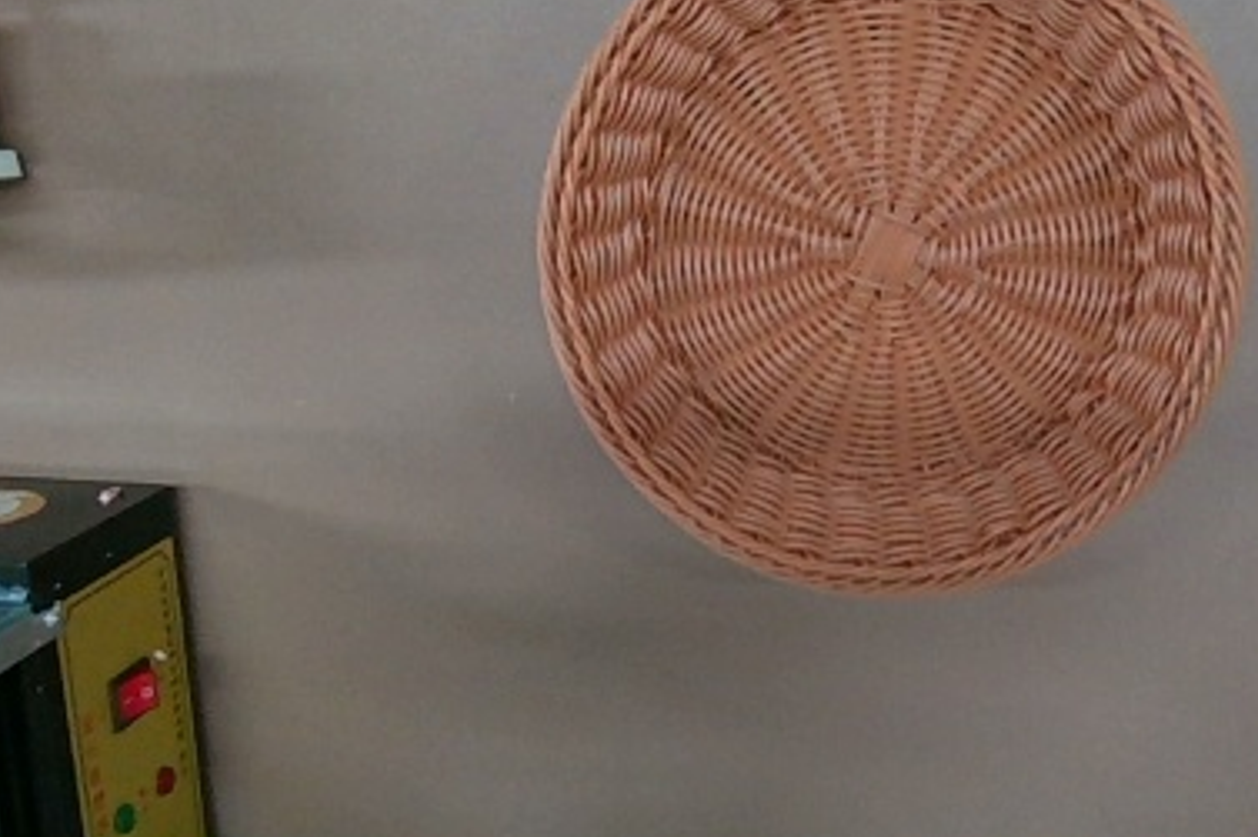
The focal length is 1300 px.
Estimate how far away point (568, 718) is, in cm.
66.3
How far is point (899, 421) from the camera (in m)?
0.60
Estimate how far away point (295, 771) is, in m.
0.68
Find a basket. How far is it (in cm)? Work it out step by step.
Location: (892, 225)
Edge pixels: (542, 238), (1242, 238)
Size in pixels = 1242 - 542 = 700 px
Real size ~ 28.8 cm
Distance from the camera = focal length * real size / size in pixels = 1300 * 28.8 / 700 = 53.5 cm
